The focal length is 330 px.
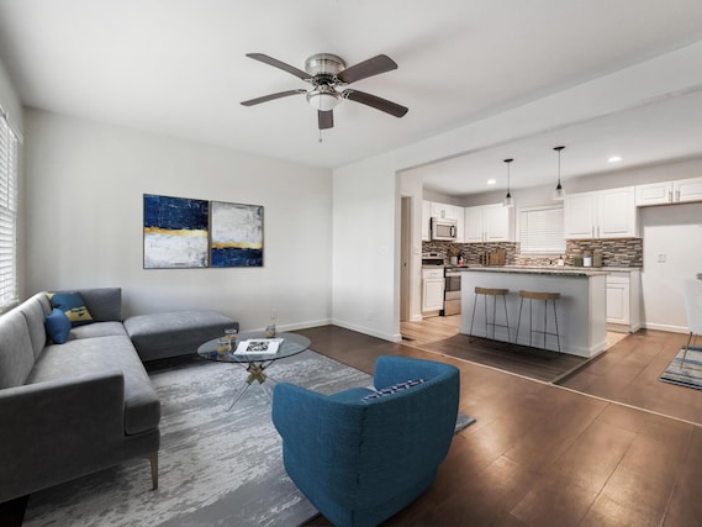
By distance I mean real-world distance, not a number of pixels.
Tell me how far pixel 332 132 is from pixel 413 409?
11.3 ft

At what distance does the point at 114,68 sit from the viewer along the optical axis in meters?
2.66

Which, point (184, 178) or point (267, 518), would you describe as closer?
point (267, 518)

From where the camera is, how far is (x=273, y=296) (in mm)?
5090

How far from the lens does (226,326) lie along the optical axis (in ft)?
11.8

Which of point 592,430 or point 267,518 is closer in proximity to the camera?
point 267,518

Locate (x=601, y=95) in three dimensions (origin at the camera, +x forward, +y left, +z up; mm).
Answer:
(2741, -2048, 1374)

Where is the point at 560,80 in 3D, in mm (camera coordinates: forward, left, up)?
(2793, -1749, 1525)

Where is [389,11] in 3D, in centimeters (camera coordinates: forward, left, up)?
(203, -23, 154)

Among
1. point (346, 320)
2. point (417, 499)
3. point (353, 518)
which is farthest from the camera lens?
point (346, 320)

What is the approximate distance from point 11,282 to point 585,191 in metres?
7.96

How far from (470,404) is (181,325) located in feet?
9.41

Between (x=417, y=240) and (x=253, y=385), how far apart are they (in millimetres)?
4111

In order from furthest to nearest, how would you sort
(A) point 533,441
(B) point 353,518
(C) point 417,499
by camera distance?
1. (A) point 533,441
2. (C) point 417,499
3. (B) point 353,518

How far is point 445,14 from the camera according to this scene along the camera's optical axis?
205 centimetres

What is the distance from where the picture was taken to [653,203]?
5148 millimetres

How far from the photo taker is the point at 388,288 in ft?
15.6

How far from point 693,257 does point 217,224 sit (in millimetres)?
6970

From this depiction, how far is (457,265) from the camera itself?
296 inches

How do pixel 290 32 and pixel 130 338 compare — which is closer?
pixel 290 32

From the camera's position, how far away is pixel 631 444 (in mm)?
2155

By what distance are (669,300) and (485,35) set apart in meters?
5.46

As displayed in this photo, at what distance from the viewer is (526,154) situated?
15.8 feet
